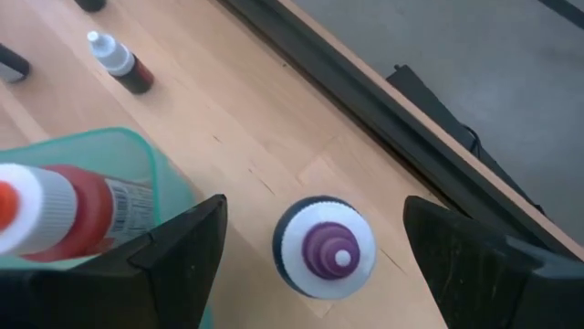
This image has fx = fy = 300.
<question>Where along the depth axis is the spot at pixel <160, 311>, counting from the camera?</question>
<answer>about 6.1 cm</answer>
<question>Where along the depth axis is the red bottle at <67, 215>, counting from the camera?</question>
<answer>about 9.4 cm</answer>
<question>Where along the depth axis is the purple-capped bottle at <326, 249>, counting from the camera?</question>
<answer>about 7.5 cm</answer>
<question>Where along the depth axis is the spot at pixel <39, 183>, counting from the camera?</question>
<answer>about 8.7 cm</answer>
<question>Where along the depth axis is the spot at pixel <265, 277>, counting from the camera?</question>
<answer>about 17.2 cm</answer>
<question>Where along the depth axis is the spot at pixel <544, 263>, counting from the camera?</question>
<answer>about 6.2 cm</answer>
